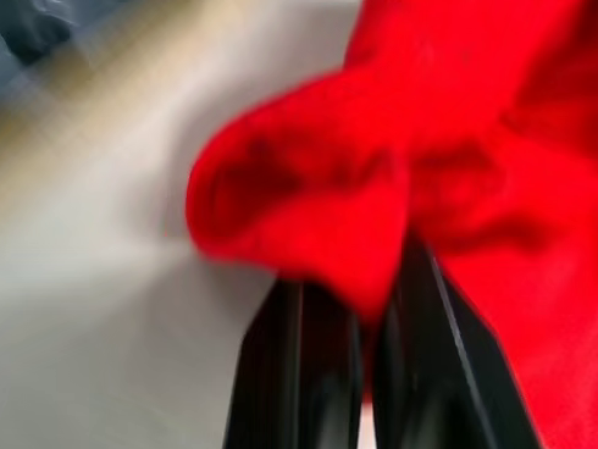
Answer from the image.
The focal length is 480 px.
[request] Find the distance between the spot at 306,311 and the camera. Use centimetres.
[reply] ~6.2 cm
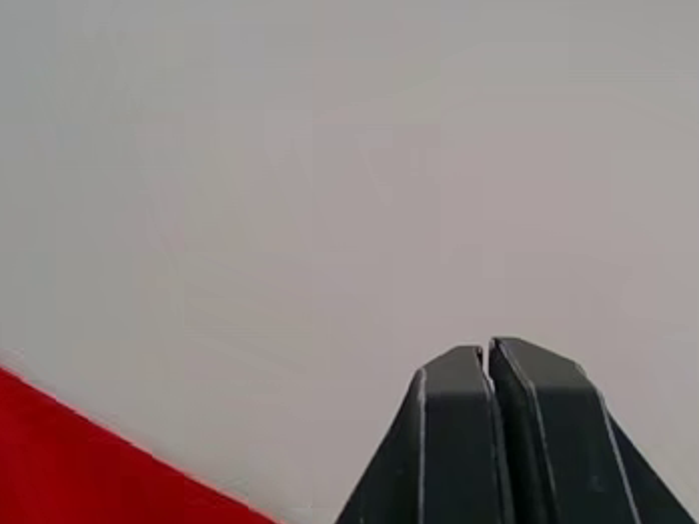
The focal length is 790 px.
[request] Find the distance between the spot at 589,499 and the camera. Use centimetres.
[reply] ~6.0 cm
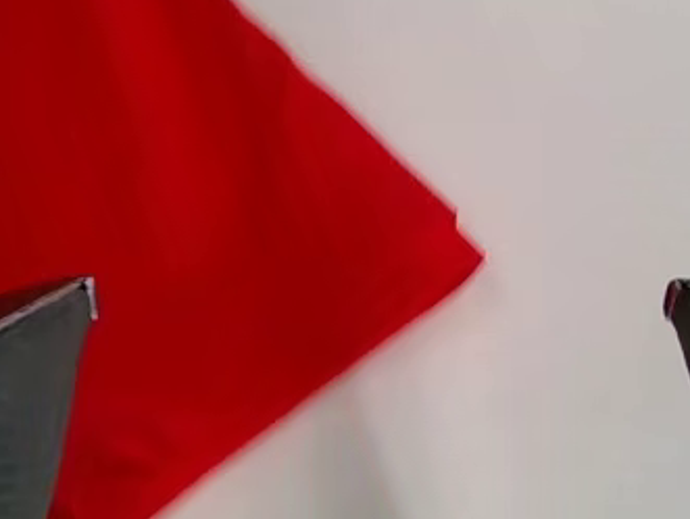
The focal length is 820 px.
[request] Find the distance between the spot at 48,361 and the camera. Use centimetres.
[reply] ~8.6 cm
